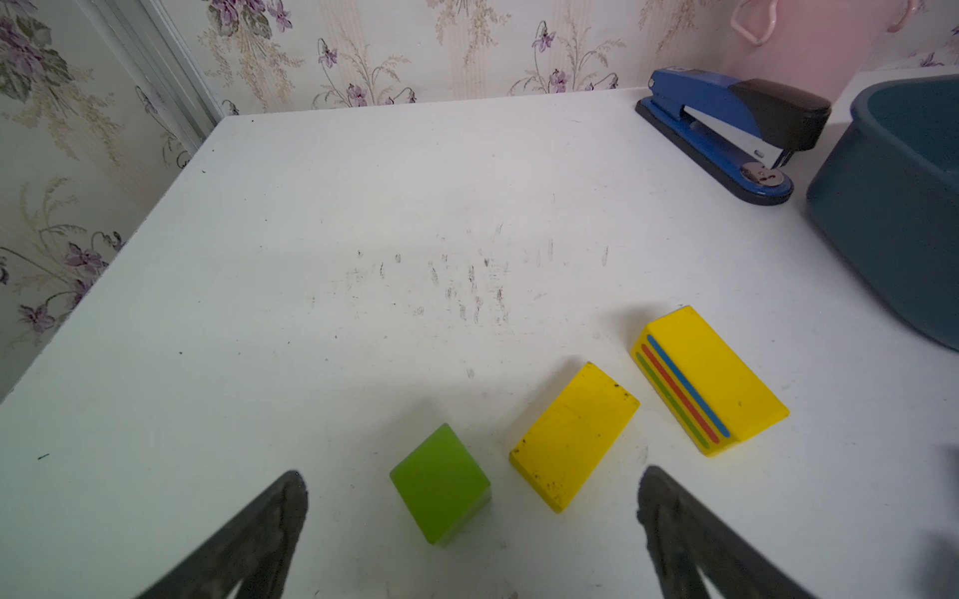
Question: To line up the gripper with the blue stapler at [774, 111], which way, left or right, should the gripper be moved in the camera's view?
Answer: right

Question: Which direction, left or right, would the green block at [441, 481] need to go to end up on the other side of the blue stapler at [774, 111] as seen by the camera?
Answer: right

